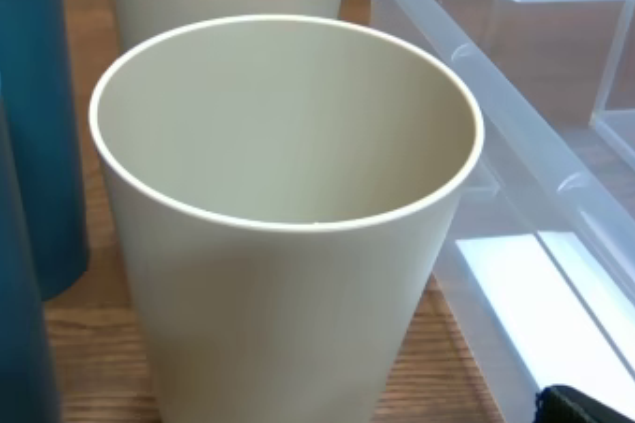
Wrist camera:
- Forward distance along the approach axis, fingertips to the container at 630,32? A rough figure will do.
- 0.33 metres
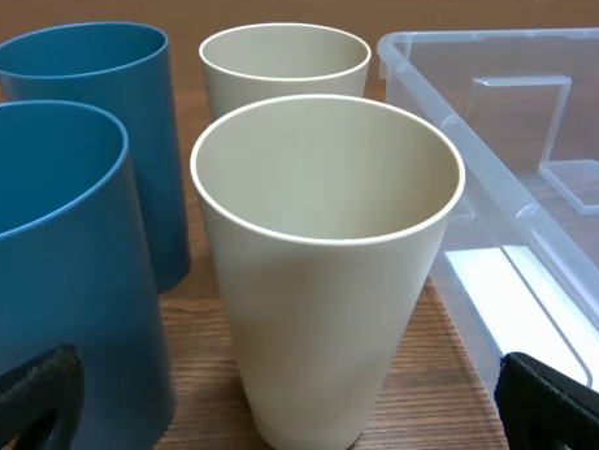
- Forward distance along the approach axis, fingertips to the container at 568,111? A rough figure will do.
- 0.33 metres
